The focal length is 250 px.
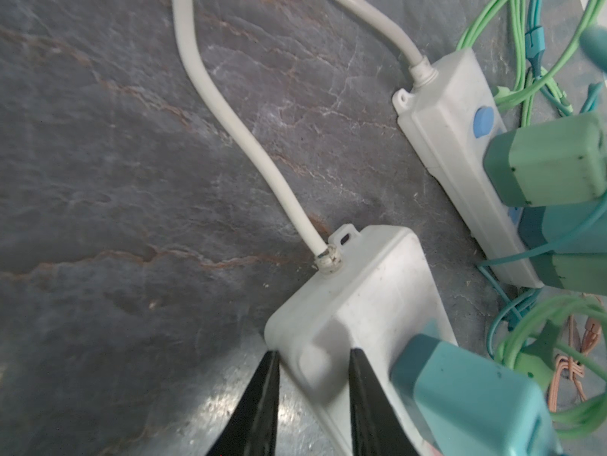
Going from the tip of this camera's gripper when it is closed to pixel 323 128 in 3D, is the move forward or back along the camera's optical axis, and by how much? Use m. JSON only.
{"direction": "forward", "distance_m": 0.030}

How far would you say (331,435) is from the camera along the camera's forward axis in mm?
97

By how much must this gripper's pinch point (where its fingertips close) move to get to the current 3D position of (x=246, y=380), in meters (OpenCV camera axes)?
(-0.026, 0.012, 0.014)

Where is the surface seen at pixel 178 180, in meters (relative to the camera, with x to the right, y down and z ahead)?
(-0.046, -0.016, 0.095)

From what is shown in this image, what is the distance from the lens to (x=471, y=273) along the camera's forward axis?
0.200 m

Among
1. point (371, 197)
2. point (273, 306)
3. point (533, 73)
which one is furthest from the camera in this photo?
point (533, 73)

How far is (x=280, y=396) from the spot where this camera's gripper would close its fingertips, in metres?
0.034

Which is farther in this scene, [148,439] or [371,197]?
[371,197]

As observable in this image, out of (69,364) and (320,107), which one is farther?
(320,107)

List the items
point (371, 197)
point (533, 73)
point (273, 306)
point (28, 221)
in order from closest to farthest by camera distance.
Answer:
point (28, 221)
point (273, 306)
point (371, 197)
point (533, 73)

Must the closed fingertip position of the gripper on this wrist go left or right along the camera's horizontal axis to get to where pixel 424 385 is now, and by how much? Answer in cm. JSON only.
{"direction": "right", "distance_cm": 4.3}

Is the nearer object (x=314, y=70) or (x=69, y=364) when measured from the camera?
(x=69, y=364)

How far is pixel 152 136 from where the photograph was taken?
0.296ft

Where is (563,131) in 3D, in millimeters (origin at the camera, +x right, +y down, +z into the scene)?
(129, -45, 120)

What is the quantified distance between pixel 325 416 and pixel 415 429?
0.055 meters

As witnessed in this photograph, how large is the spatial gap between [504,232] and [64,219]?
231 mm

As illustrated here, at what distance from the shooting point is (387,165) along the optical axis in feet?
0.488

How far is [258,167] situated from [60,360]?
8.6 centimetres

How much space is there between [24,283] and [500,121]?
23.8 centimetres

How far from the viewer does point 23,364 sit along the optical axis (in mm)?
77

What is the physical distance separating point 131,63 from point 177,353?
9.6cm

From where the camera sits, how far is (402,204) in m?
0.156

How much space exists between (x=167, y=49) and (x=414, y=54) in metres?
0.123

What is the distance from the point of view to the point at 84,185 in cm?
8.2

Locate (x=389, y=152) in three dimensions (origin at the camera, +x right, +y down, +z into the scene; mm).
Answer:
(51, -43, 149)

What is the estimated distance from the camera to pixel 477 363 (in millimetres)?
92

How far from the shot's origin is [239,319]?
4.24 inches
